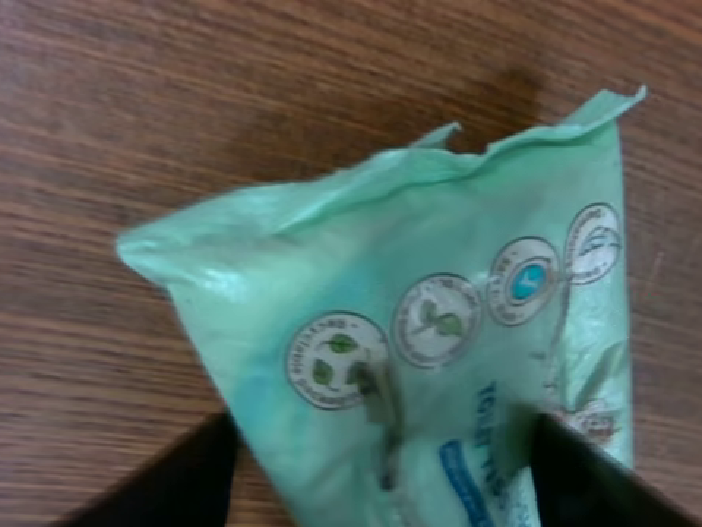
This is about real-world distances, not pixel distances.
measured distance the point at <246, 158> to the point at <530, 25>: 62 millimeters
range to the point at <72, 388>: 97 millimeters
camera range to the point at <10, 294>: 91 millimeters
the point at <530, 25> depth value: 91 millimeters
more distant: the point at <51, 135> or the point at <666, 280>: The point at <666, 280>
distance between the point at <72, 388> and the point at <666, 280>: 135 millimeters
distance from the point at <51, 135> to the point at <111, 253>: 23 millimeters
